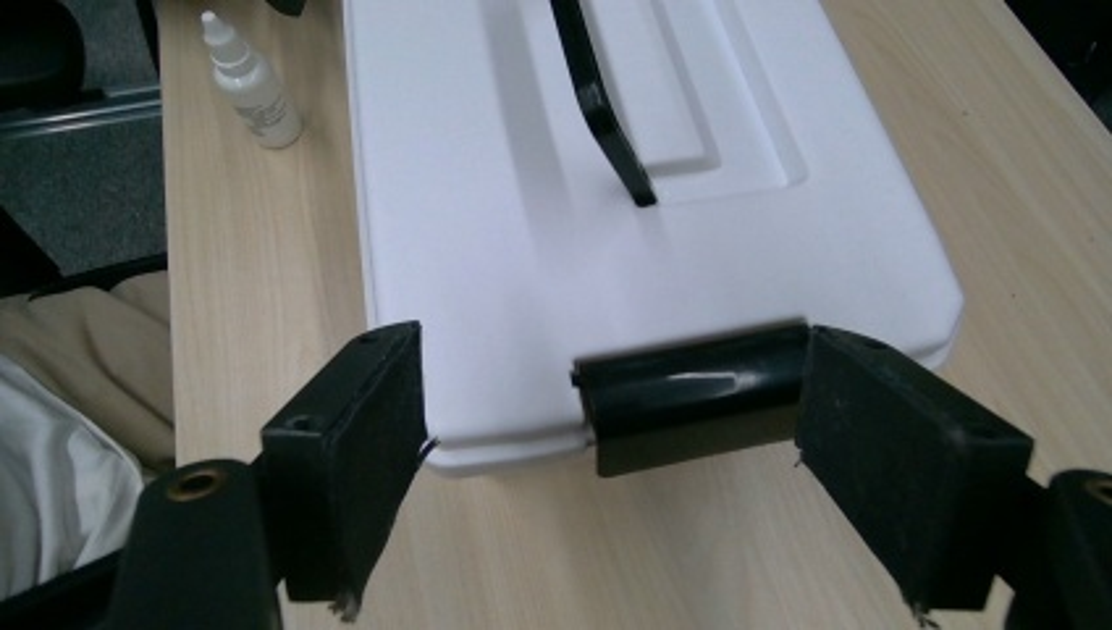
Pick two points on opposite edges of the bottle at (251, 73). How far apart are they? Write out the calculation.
Actual span ≈ 3.0 cm
Opposite edges: (223, 93), (269, 62)
Span in the image = √((269 − 223)² + (93 − 62)²) = 55 px
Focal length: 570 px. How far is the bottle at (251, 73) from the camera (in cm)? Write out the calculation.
Depth = focal length × actual span ÷ span in the image = 570 × 3.0 ÷ 55 = 31.1 cm
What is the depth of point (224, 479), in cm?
6.4
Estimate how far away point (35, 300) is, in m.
0.402
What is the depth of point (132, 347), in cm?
38.7
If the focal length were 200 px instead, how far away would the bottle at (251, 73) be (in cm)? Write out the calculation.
Depth = focal length × actual span ÷ span in the image = 200 × 3.0 ÷ 55 = 10.9 cm
